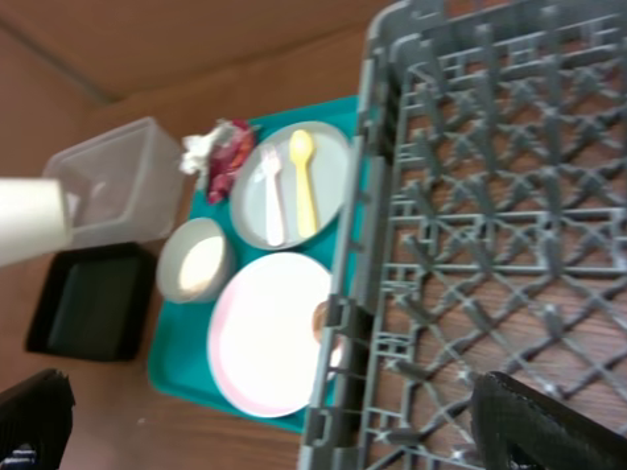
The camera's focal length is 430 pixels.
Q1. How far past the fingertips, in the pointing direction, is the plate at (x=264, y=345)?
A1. The plate at (x=264, y=345): 0.338m.

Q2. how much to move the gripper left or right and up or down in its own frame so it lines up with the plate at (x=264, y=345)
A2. Shift 0.010m to the left and 0.259m down.

